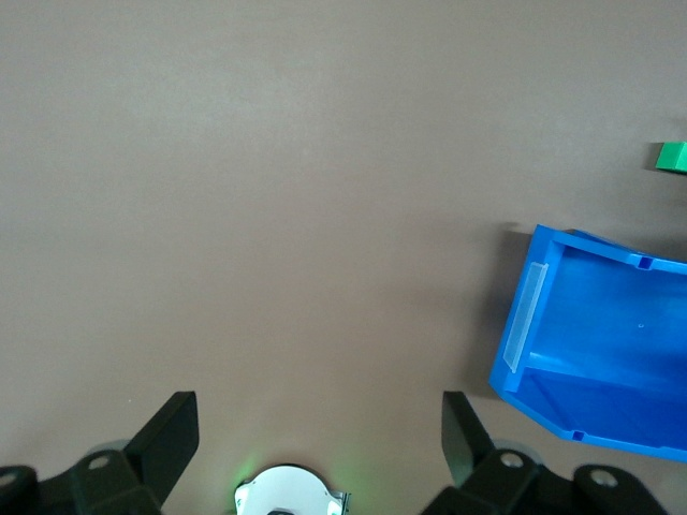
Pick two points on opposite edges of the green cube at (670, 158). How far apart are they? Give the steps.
Real size ≈ 4.0 cm
Edges: (670, 142), (670, 172)
Apparent size = 172 - 142 = 30 px
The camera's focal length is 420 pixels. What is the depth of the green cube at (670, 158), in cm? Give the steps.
Depth = focal length × real size / apparent size = 420 × 4.0 / 30 = 56.0 cm
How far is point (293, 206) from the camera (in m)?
0.61
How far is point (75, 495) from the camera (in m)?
0.10
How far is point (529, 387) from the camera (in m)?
0.59
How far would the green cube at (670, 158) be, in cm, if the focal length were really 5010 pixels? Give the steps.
Depth = focal length × real size / apparent size = 5010 × 4.0 / 30 = 668.0 cm
